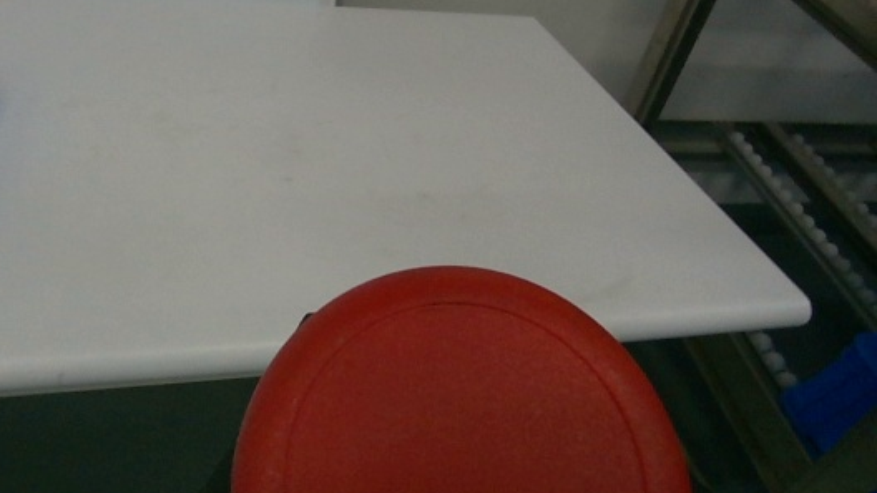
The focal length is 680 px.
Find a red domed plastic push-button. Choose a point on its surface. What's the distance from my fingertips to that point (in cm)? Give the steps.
Where the fingertips would meet: at (420, 343), depth ≈ 10.0 cm
Red domed plastic push-button: at (450, 420), depth ≈ 6.8 cm
Forward = object depth - fingertip depth = 6.8 - 10.0 = -3.2 cm
Right of the fingertips ≈ 0.0 cm
Down from the fingertips ≈ 0.1 cm
Distance = sqrt(forward^2 + right^2 + down^2) = sqrt((-3.2)^2 + 0.0^2 + 0.1^2) = 3.2 cm
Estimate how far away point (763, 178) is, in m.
1.41
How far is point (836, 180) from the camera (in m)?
1.41
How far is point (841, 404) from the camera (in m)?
0.94
